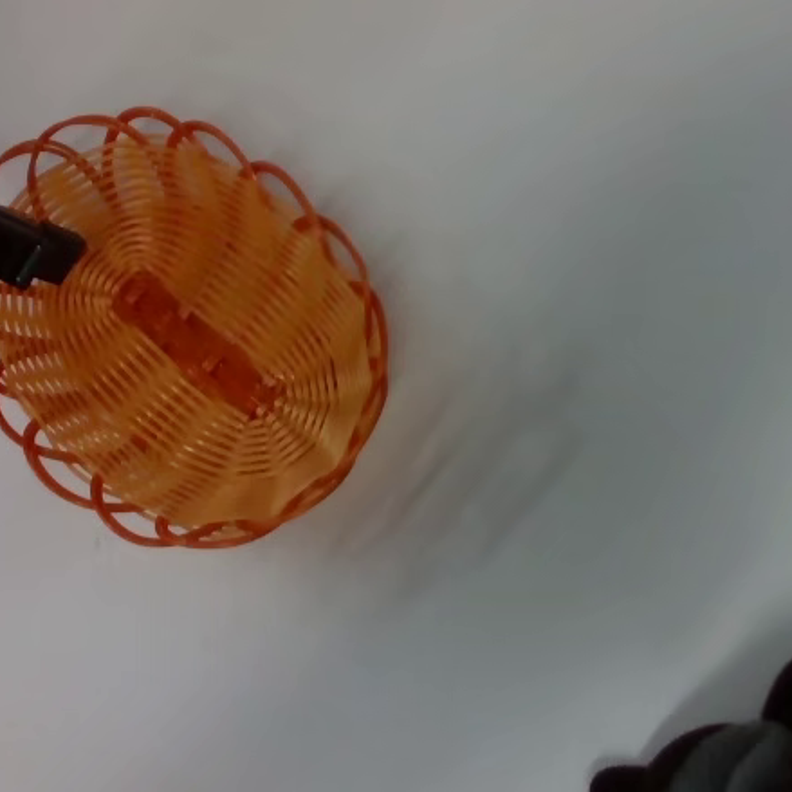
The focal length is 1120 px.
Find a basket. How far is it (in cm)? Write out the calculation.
Location: (181, 336)
Endpoints: (27, 141), (309, 509)
Size in the image = √((309 − 27)² + (509 − 141)²) = 464 px
Actual size ≈ 15.5 cm
Distance = focal length × actual size / size in the image = 1120 × 15.5 / 464 = 37.4 cm
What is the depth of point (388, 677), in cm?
35.3
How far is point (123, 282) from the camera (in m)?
0.344
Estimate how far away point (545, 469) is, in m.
0.348
